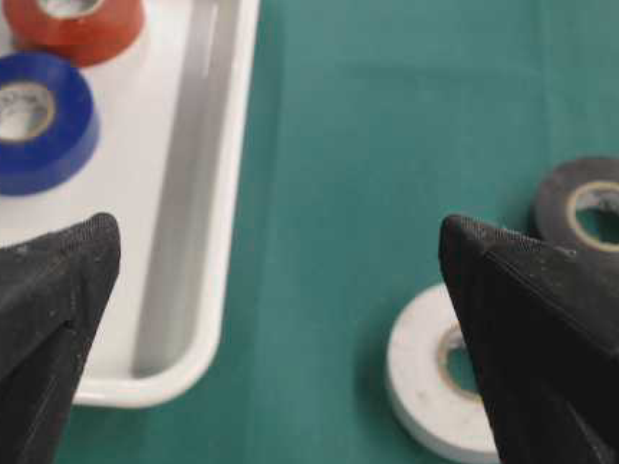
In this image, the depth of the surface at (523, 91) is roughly 19 in.
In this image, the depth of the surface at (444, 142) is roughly 18 in.
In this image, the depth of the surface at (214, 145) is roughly 17 in.
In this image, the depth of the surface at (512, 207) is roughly 18 in.
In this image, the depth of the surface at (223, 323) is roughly 16 in.
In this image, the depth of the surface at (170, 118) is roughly 19 in.
